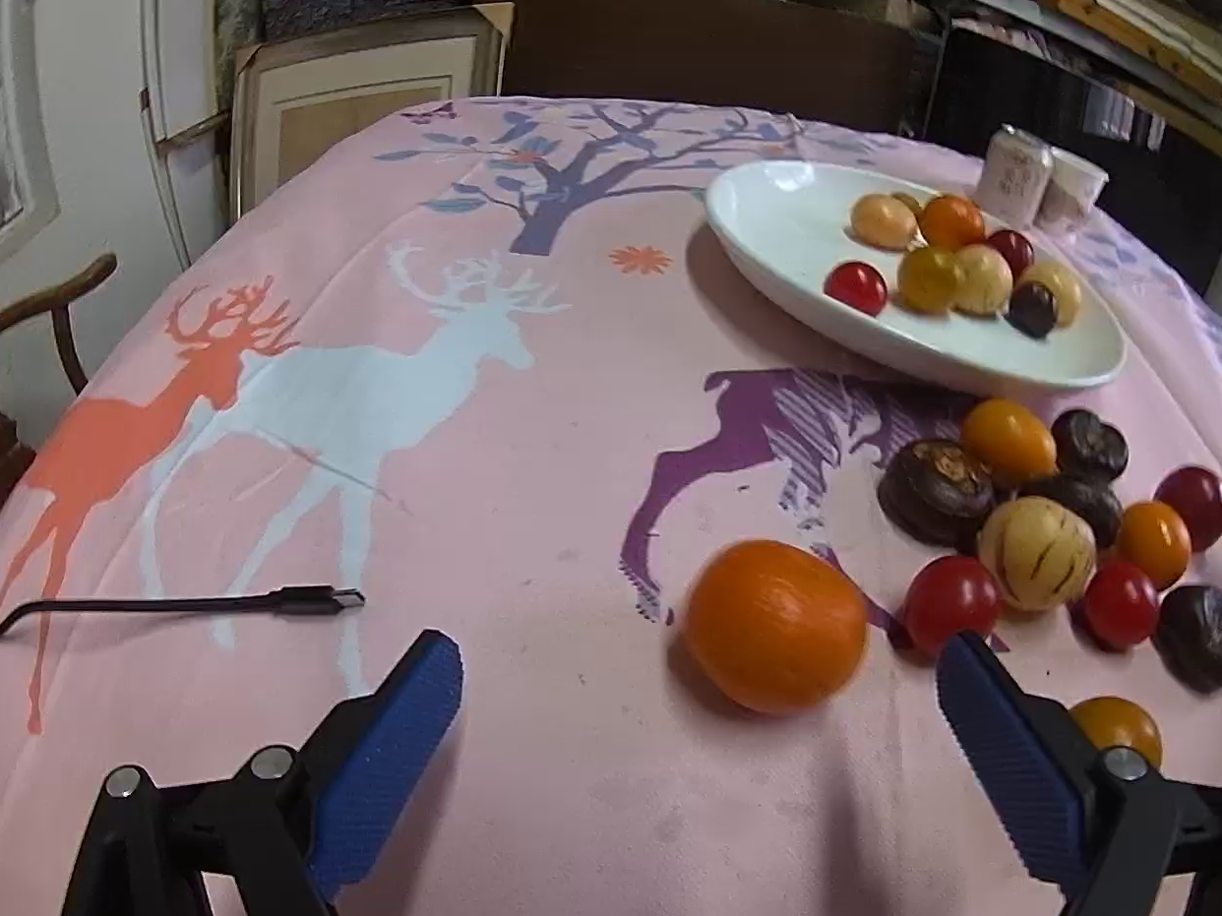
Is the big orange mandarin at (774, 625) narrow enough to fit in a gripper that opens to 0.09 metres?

yes

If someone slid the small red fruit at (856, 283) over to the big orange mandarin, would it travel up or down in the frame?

down

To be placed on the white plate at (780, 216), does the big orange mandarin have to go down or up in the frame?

up

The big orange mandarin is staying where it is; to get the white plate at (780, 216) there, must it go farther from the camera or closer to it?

closer

